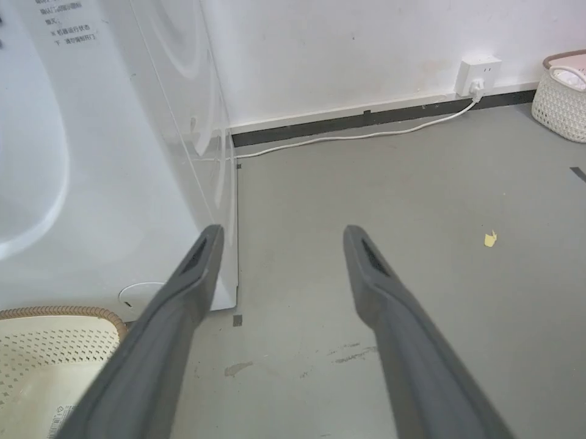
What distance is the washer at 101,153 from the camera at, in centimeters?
26.2cm
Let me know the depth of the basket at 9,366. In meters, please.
0.433m
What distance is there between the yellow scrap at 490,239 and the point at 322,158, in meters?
0.427m
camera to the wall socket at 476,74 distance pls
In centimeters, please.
80.3cm
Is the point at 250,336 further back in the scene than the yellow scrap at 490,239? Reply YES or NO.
NO
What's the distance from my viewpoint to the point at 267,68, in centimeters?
74.3cm
